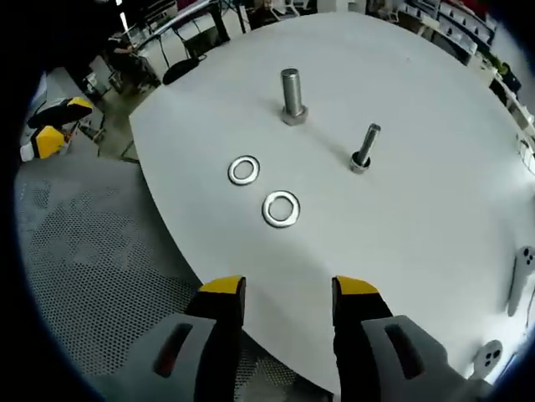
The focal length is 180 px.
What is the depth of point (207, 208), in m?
0.177
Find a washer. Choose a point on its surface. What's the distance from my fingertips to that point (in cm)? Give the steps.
Where the fingertips would meet: at (296, 273), depth ~ 12.8 cm
Washer: at (277, 194), depth ~ 17.0 cm
Ahead = object depth - fingertip depth = 17.0 - 12.8 = 4.2 cm
Right of the fingertips ~ -1.5 cm
Down from the fingertips ~ -6.1 cm
Straight-line distance = sqrt(ahead**2 + right**2 + down**2) = sqrt(4.2**2 + (-1.5)**2 + (-6.1)**2) = 7.6 cm
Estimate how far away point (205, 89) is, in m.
0.265
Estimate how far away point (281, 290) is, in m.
0.141
